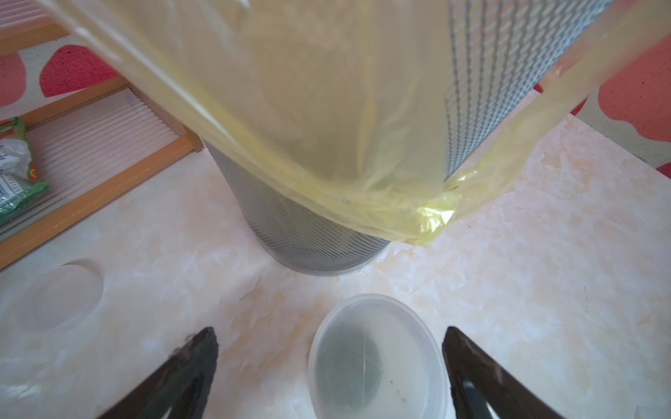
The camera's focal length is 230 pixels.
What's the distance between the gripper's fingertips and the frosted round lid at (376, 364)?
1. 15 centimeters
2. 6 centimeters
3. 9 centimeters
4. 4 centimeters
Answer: 1
